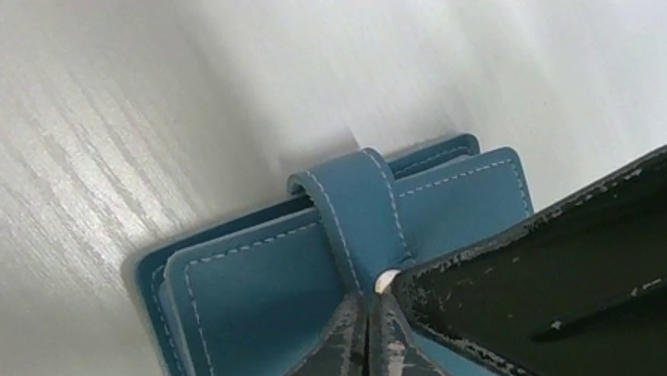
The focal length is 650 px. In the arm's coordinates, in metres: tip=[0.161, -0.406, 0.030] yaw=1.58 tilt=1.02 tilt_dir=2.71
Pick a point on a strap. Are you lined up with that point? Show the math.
Strap: at (346, 185)
Spot straight below the gripper: (319, 300)
Gap right in the picture: about -0.004 m
Gap up in the picture: about 0.028 m
Picture right, in the arm's axes = (cos(yaw), sin(yaw)) = (cos(1.58), sin(1.58)) = (-0.009, 1.000)
Picture up, in the arm's axes = (-sin(yaw), cos(yaw)) = (-1.000, -0.009)
Move = gap right * picture right + gap up * picture up = -0.004 * (-0.009, 1.000) + 0.028 * (-1.000, -0.009) = (-0.028, -0.004) m
New position = tip + move = (0.161, -0.406) + (-0.028, -0.004) = (0.133, -0.410) m
Length of the move = sqrt((-0.028)^2 + (-0.004)^2) = 0.028 m
Lined up (within 0.02 m)? 0.028 >= 0.02, so no
